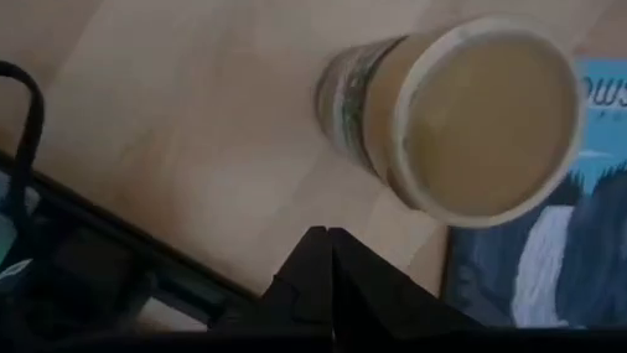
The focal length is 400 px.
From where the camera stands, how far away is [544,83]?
110 millimetres

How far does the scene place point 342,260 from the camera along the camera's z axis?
83 millimetres

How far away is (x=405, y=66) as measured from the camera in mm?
108

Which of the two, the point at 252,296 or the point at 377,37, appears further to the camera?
the point at 252,296

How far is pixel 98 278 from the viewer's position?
0.157 m

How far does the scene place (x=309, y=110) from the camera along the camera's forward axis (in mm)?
209

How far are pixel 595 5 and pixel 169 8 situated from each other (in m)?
0.227

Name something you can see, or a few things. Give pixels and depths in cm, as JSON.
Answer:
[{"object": "tan-lidded jar", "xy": [477, 115], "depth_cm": 11.0}]

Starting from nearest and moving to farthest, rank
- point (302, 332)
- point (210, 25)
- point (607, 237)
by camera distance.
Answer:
point (302, 332) → point (210, 25) → point (607, 237)

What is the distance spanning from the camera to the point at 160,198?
206mm

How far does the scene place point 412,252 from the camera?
0.244 meters

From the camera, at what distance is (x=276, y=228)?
0.223m

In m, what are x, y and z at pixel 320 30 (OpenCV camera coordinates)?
(0.003, -0.073, 0.200)

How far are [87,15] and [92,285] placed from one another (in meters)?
0.120

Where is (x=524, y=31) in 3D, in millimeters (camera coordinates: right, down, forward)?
(54, -37, 104)

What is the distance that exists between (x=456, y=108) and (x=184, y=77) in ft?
0.444

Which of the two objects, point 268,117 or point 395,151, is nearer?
point 395,151

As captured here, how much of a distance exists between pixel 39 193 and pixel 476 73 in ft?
0.605
